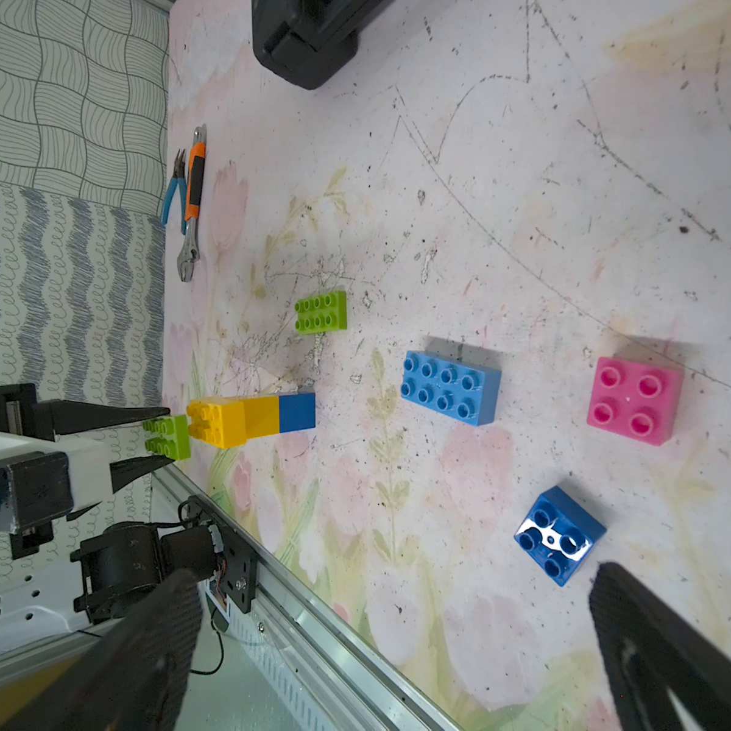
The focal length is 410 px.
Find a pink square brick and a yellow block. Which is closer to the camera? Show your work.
Pink square brick: at (637, 389), depth: about 18.3 cm
Yellow block: at (264, 404), depth: about 35.3 cm
Depths: 18.3 < 35.3
Closer: pink square brick
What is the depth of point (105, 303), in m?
0.688
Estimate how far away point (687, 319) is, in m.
0.187
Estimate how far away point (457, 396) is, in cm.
25.4
